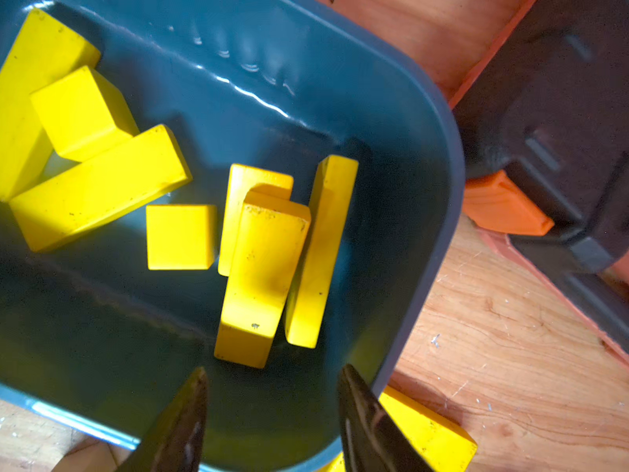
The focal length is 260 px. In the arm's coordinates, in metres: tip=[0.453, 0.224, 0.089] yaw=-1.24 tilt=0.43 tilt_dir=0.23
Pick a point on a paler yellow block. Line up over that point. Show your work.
Paler yellow block: at (6, 151)
Spot straight below the gripper: (273, 335)
Gap right in the image: about -0.136 m
Gap up in the image: about 0.086 m
Image right, in the arm's axes = (cos(yaw), sin(yaw)) = (cos(-1.24), sin(-1.24)) = (0.325, -0.946)
Image up, in the arm's axes = (-sin(yaw), cos(yaw)) = (0.946, 0.325)
Move = gap right * image right + gap up * image up = -0.136 * (0.325, -0.946) + 0.086 * (0.946, 0.325) = (0.037, 0.157) m
New position = tip + move = (0.453, 0.224) + (0.037, 0.157) = (0.490, 0.381) m
Distance to move = sqrt(0.037^2 + 0.157^2) = 0.161 m
Already lined up (within 0.02 m)? 0.161 >= 0.02, so no
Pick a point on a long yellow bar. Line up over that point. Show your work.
Long yellow bar: at (273, 225)
Spot straight below the gripper: (273, 335)
Gap right in the image: about 0.000 m
Gap up in the image: about 0.052 m
Image right, in the arm's axes = (cos(yaw), sin(yaw)) = (cos(-1.24), sin(-1.24)) = (0.325, -0.946)
Image up, in the arm's axes = (-sin(yaw), cos(yaw)) = (0.946, 0.325)
Move = gap right * image right + gap up * image up = 0.000 * (0.325, -0.946) + 0.052 * (0.946, 0.325) = (0.049, 0.017) m
New position = tip + move = (0.453, 0.224) + (0.049, 0.017) = (0.502, 0.241) m
Distance to move = sqrt(0.049^2 + 0.017^2) = 0.052 m
Already lined up (within 0.02 m)? 0.052 >= 0.02, so no
